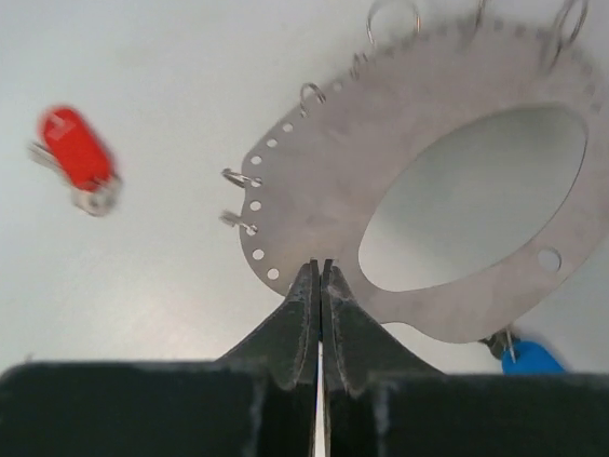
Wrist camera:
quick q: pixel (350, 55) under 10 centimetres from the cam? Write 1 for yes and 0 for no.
0
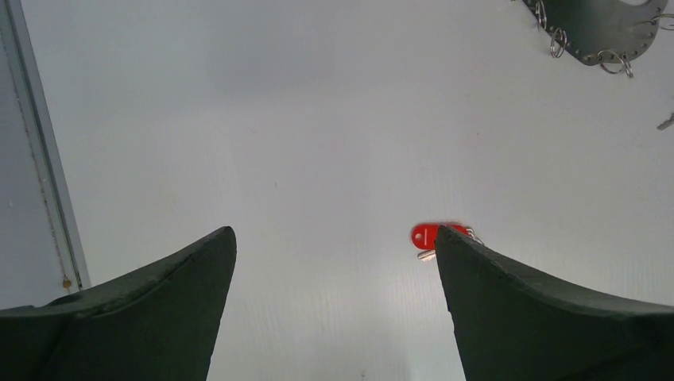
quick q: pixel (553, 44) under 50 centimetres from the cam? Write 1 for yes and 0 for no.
1
